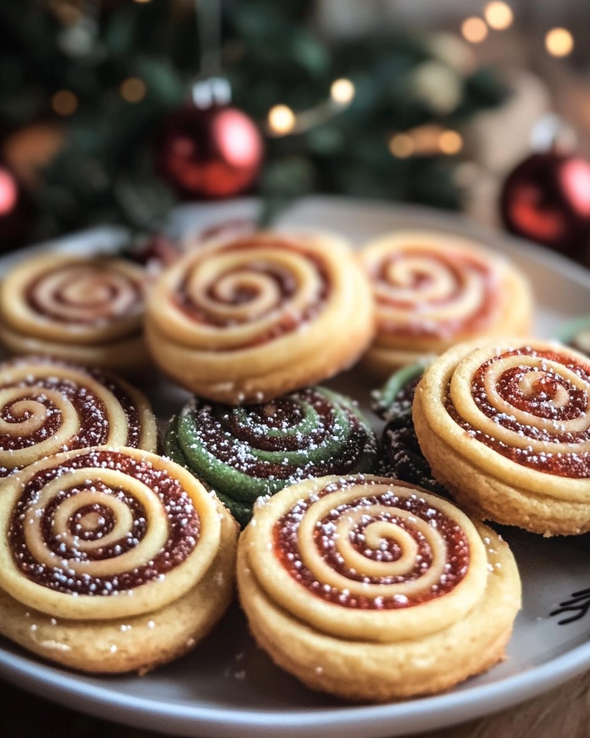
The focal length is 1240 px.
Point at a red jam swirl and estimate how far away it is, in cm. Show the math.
Location: (383, 553)
Endpoints: (274, 546), (469, 553)
Span in the image = sqrt((469 - 274)^2 + (553 - 546)^2) = 195 px
True span: about 5.0 cm
Depth = focal length * true span / span in the image = 1240 * 5.0 / 195 = 31.8 cm
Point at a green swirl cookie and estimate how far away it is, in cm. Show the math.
Location: (270, 444)
Endpoints: (168, 454), (373, 434)
Span in the image = sqrt((373 - 168)^2 + (454 - 434)^2) = 206 px
True span: about 6.0 cm
Depth = focal length * true span / span in the image = 1240 * 6.0 / 206 = 36.1 cm
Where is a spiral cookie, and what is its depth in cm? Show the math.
Location: (375, 588)
Endpoints: (239, 557), (514, 617)
Span in the image = sqrt((514 - 239)^2 + (617 - 557)^2) = 281 px
True span: about 7.1 cm
Depth = focal length * true span / span in the image = 1240 * 7.1 / 281 = 31.3 cm
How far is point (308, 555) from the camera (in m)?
0.318
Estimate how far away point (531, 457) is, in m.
0.330
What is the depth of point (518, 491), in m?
0.329
